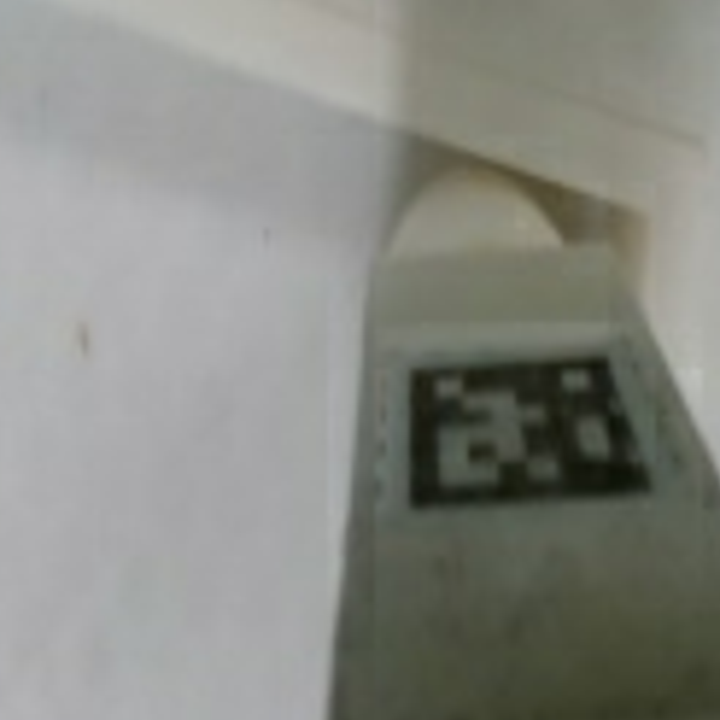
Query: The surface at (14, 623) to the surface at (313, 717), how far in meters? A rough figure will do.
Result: 0.05 m.
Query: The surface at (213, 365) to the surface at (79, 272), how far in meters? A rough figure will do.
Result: 0.02 m.
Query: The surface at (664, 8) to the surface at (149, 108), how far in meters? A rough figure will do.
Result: 0.08 m.
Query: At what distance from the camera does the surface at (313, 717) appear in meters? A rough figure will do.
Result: 0.16 m.
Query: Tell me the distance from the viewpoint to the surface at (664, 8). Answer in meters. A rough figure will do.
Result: 0.12 m.
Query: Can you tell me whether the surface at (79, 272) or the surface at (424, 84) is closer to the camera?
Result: The surface at (424, 84).
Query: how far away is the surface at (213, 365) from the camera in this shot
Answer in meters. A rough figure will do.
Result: 0.15 m.
